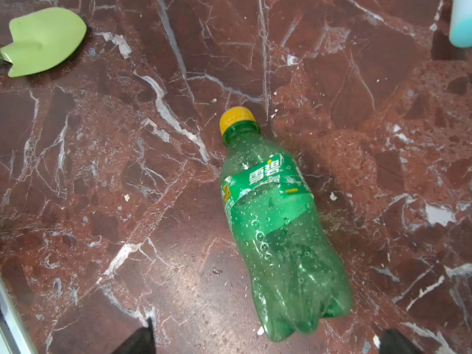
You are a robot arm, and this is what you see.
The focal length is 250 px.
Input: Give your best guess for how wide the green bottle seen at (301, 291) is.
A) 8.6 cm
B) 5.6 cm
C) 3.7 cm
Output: B)
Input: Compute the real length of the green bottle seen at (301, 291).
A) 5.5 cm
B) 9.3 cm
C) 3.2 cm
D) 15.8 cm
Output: D)
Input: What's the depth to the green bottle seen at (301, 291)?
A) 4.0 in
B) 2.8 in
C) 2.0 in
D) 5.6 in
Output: D)
